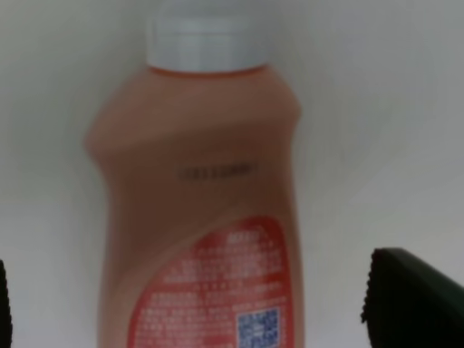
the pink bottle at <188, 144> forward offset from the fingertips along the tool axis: 10 mm
